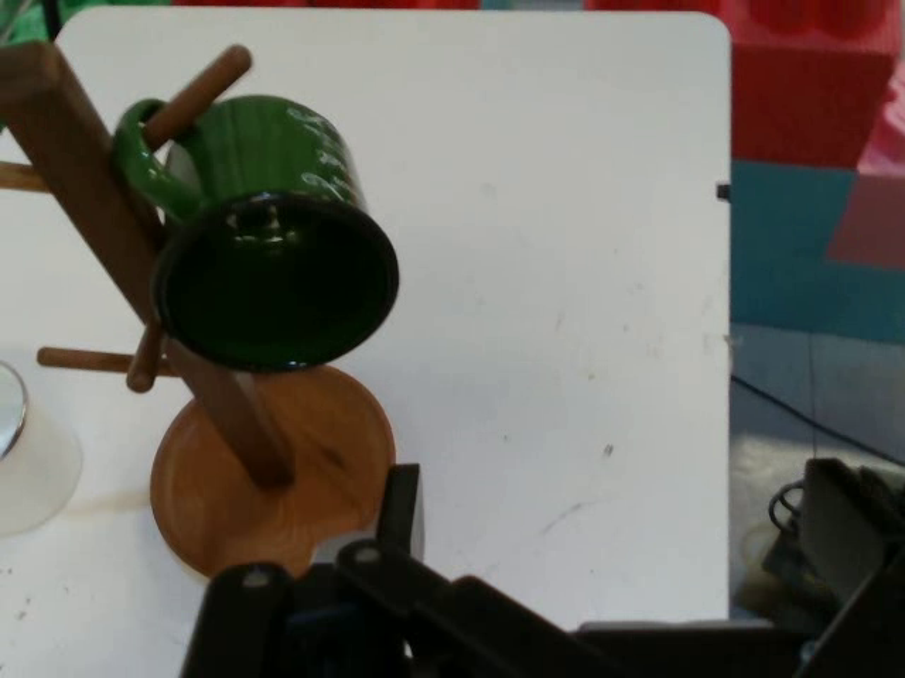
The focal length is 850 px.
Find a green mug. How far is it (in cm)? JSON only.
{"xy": [277, 274], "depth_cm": 37.9}
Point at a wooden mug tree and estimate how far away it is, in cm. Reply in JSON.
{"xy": [272, 465], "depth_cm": 49.5}
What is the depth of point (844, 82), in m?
0.808
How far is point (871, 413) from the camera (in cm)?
106.2
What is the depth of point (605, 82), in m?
0.681
